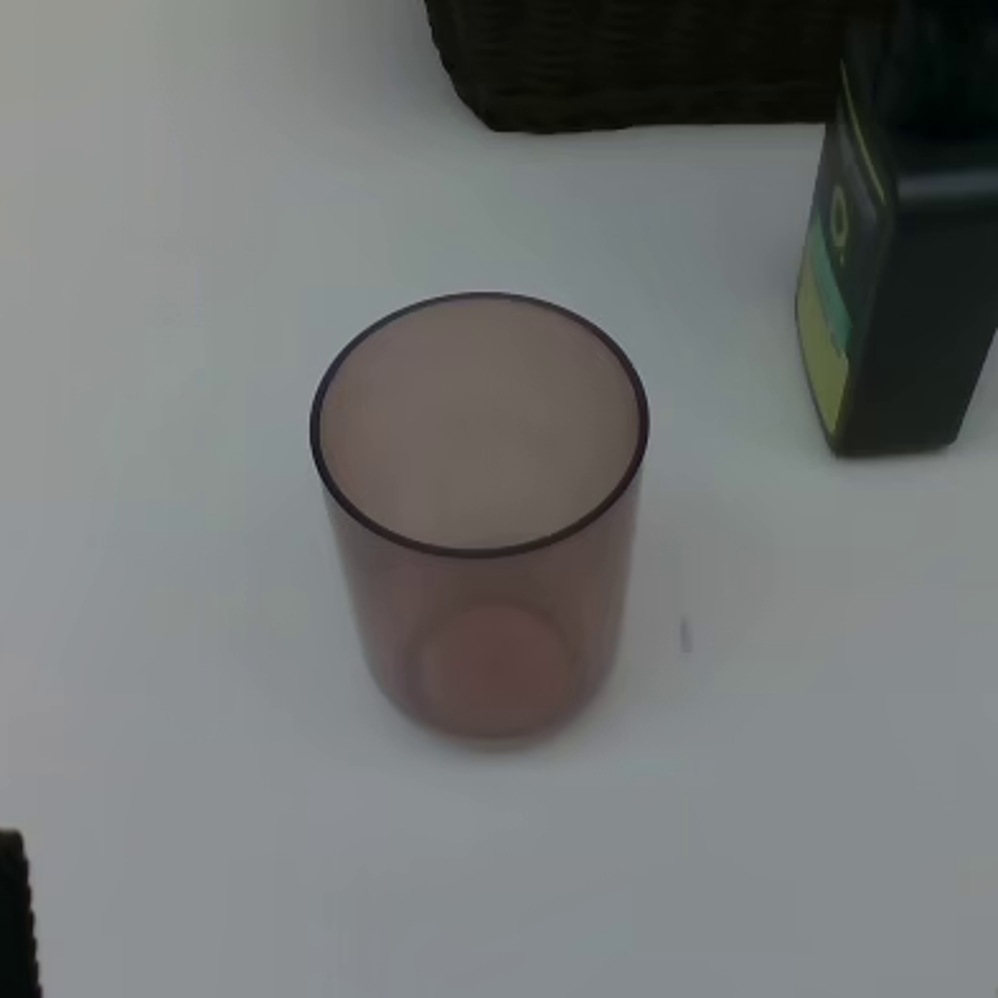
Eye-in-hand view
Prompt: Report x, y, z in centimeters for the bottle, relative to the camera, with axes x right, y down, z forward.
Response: (9.8, -5.5, 35.3)

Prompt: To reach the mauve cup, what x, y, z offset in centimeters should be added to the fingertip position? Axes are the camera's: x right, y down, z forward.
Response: (-0.5, -2.6, 25.8)

